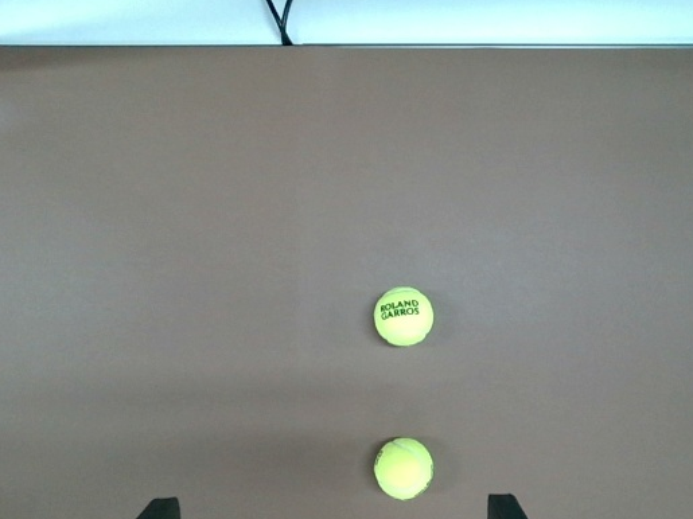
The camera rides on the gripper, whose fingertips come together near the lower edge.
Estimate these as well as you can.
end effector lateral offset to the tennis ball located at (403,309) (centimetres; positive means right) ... +5.2
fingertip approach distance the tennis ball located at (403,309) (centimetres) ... 41.6
